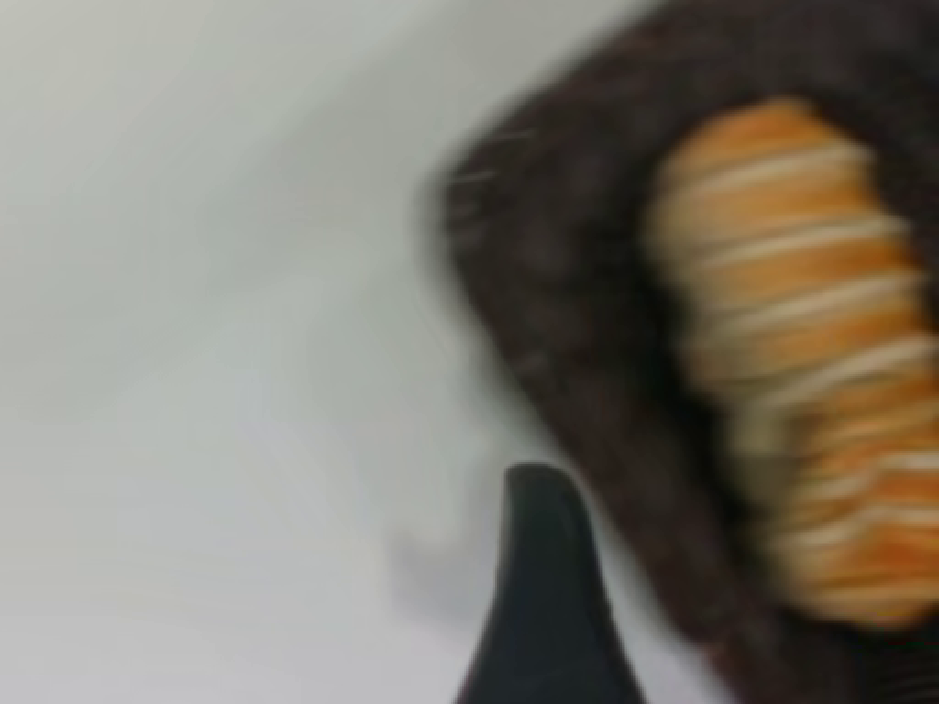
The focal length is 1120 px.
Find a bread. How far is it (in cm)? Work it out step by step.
Pixel: (804, 365)
Edge pixels: (740, 109), (890, 629)
Size in the image = √((890 - 740)² + (629 - 109)²) = 541 px
Actual size ≈ 14.7 cm
Distance = focal length · actual size / size in the image = 1120 · 14.7 / 541 = 30.4 cm
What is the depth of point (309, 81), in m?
0.41
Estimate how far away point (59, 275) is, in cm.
42.5
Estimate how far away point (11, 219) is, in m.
0.43
